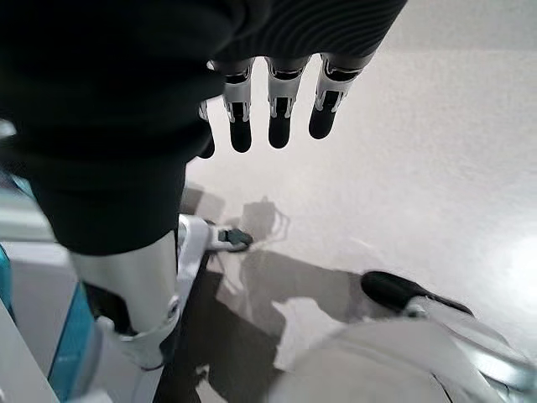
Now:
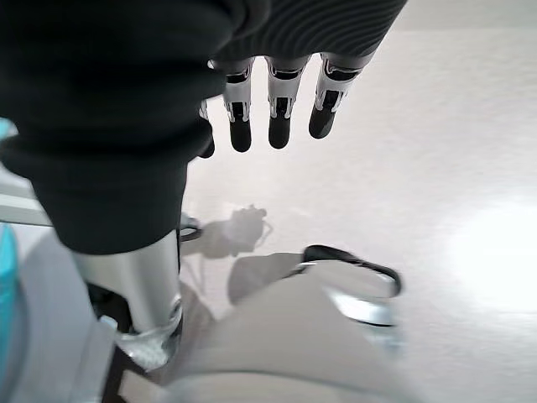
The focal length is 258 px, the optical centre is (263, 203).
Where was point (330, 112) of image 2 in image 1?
on the gripper
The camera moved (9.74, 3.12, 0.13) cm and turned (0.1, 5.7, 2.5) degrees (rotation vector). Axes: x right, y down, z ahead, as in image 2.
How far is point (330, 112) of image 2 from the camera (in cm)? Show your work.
Match in image 1: it moves with the camera, so can't triangulate
Depth: about 14.4 cm
